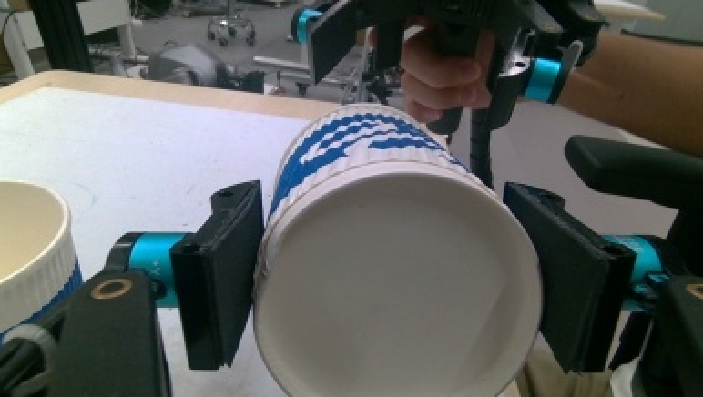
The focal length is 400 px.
<question>Give the depth of point (x=438, y=124) relative to the camera. [centimeters] A rough figure will do.</question>
<answer>27 centimeters</answer>
<question>What depth does the camera see point (x=0, y=217) at? [centimeters] A rough figure will do.</question>
<answer>17 centimeters</answer>
<question>What is the distance between point (x=438, y=124) and point (x=0, y=217), measured point to point? [centimeters] A rough figure will do.</question>
<answer>24 centimeters</answer>
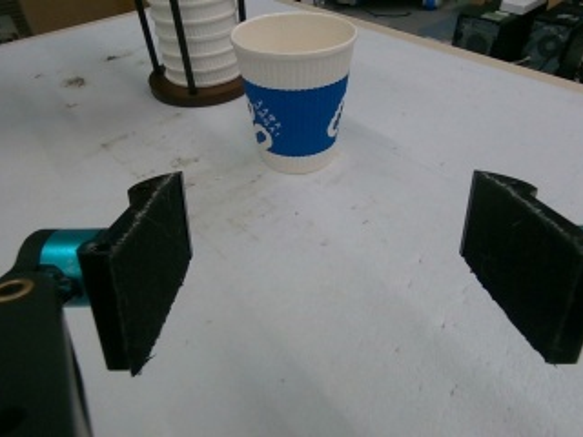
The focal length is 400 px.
<question>Give the depth of point (x=434, y=361) relative to the camera. [centimeters] A rough figure will do.</question>
<answer>18 centimeters</answer>
<question>What depth does the camera see point (x=560, y=301) at? [centimeters] A rough figure will do.</question>
<answer>8 centimeters</answer>
<question>What is the distance between point (x=421, y=323) and point (x=429, y=192), measured point to point? [centimeters] A rough figure will do.</question>
<answer>11 centimeters</answer>
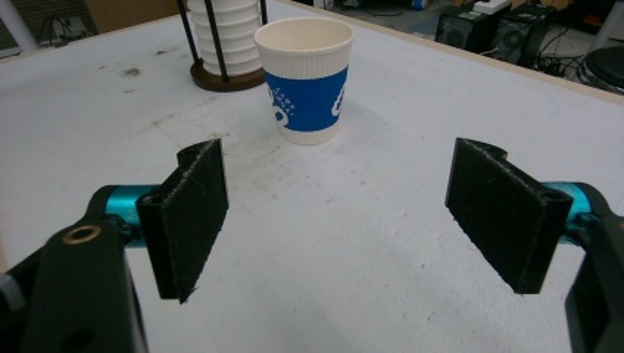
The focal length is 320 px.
<question>Give the depth of point (x=377, y=172) relative to the camera. [centimeters] A rough figure will do.</question>
<answer>26 centimeters</answer>
<question>What depth does the camera see point (x=249, y=115) at? [centimeters] A rough figure will do.</question>
<answer>33 centimeters</answer>
<question>What is the distance between point (x=377, y=172) and point (x=427, y=300), measured point to point? [centimeters] A rough figure will do.</question>
<answer>11 centimeters</answer>
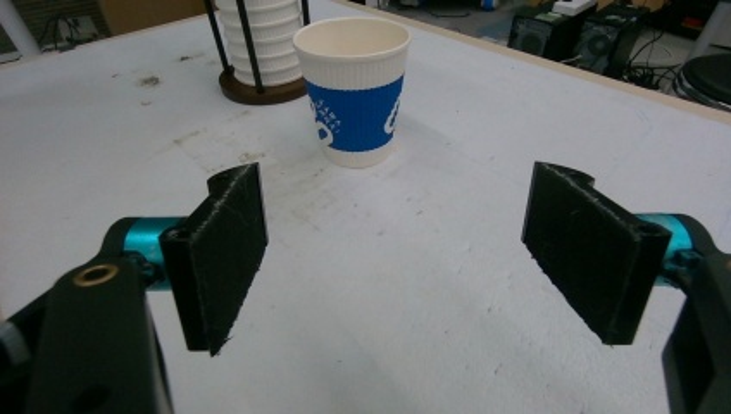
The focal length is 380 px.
<question>Give the depth of point (x=499, y=213) relative to the camera. [centimeters] A rough figure will do.</question>
<answer>25 centimeters</answer>
<question>What depth does the camera see point (x=137, y=94) at? [centimeters] A rough figure will do.</question>
<answer>40 centimeters</answer>
<question>What is the distance between point (x=499, y=213) and point (x=323, y=288), measured point to point? [centimeters] A rough figure will do.</question>
<answer>13 centimeters</answer>
